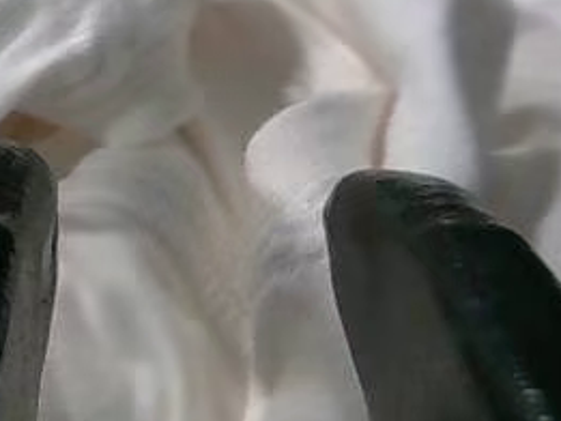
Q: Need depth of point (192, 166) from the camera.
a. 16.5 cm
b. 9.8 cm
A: a.
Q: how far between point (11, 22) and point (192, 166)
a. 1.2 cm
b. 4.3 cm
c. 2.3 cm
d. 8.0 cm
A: b.
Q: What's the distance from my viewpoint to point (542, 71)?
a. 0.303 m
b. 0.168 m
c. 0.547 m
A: b.
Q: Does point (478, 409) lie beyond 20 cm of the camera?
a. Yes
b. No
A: b.
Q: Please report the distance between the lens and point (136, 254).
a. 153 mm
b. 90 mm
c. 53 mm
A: a.
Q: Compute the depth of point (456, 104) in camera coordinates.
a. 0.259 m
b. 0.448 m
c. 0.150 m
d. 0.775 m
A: c.
